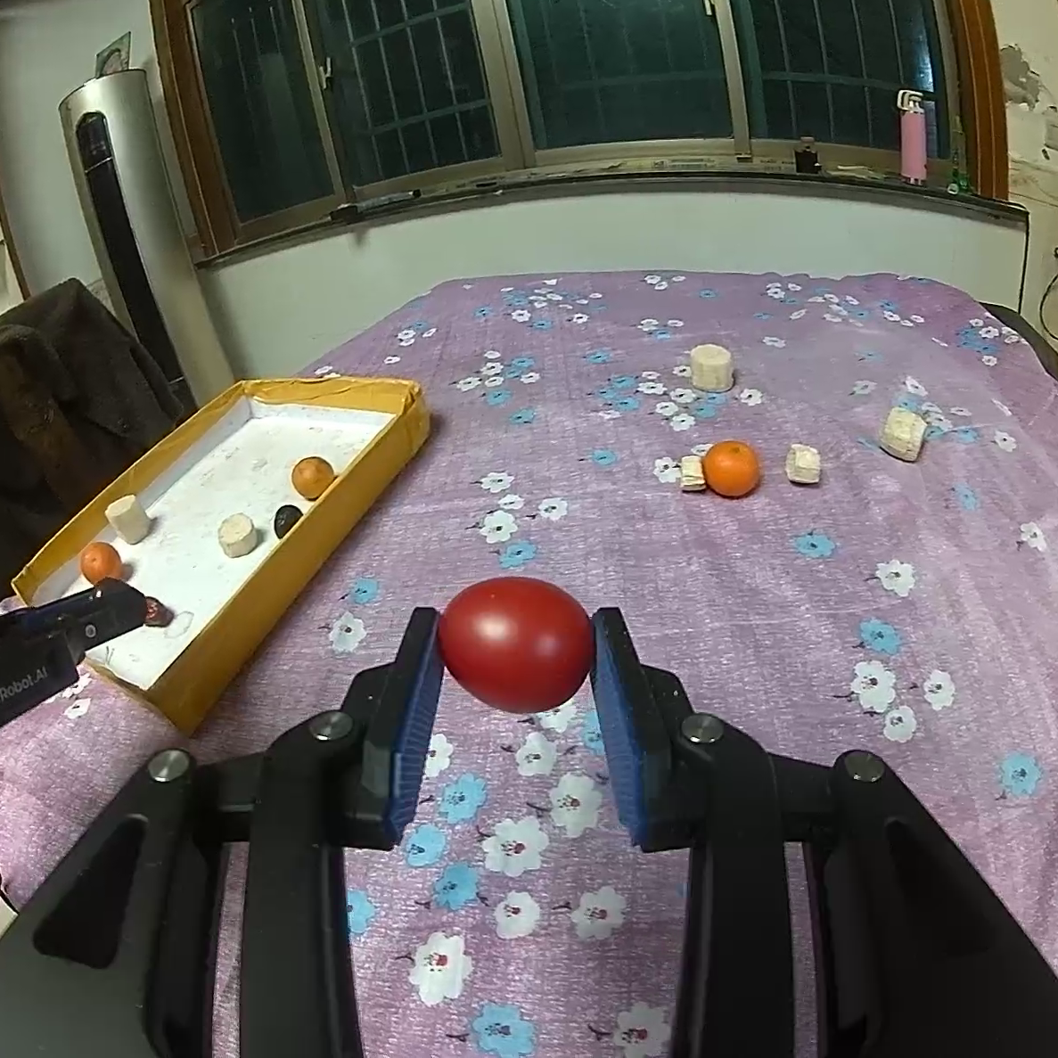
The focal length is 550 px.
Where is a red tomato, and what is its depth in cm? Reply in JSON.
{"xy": [516, 641], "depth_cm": 9.7}
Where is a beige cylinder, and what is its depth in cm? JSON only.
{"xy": [714, 372], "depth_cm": 40.5}
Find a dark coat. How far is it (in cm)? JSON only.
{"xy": [115, 404], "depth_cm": 91.2}
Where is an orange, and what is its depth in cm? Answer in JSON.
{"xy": [729, 468], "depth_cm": 29.5}
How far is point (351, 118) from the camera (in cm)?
148.6
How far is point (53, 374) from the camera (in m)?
0.76
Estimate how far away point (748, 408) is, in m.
0.39
